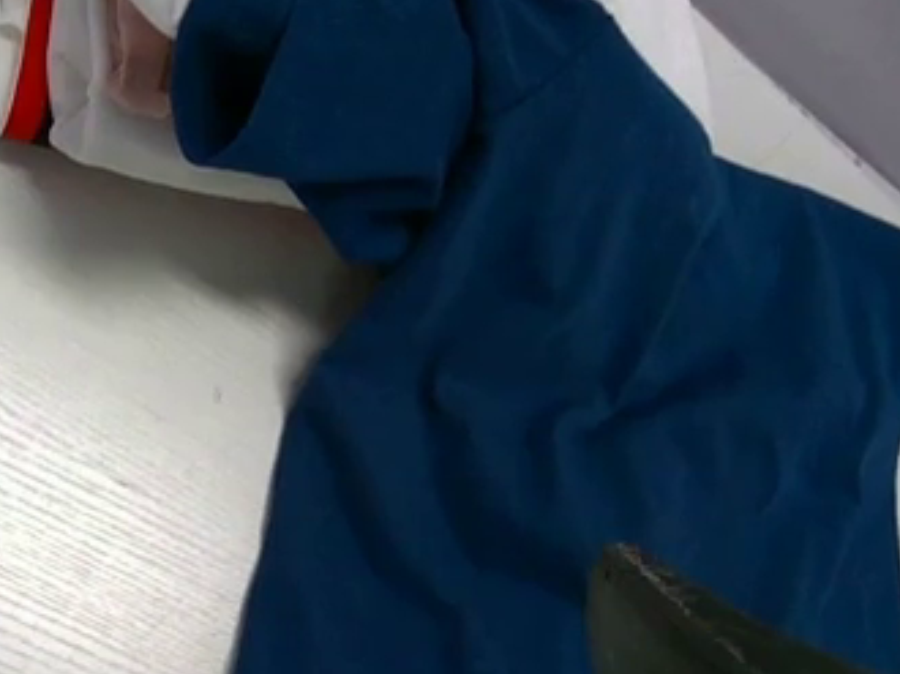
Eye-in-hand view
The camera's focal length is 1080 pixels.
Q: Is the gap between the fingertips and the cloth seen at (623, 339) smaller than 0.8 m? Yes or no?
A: Yes
